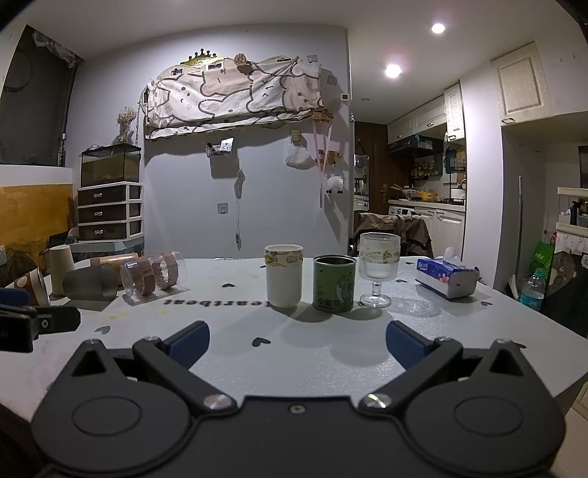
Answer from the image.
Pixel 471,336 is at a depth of 333 mm.
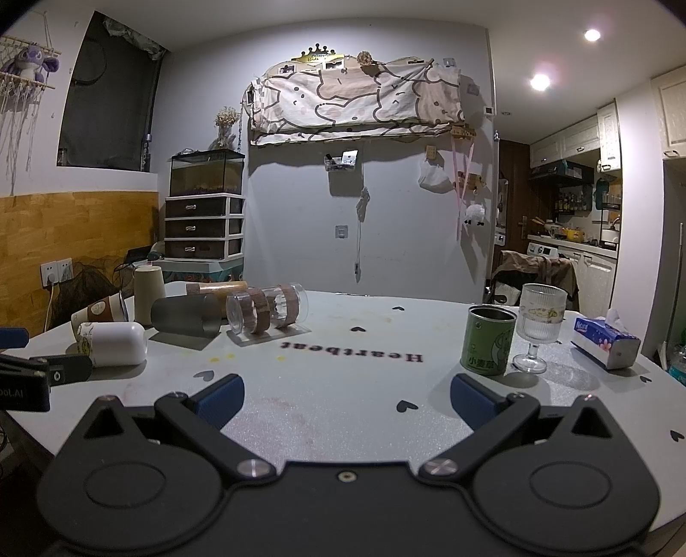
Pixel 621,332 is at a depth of 390 mm.
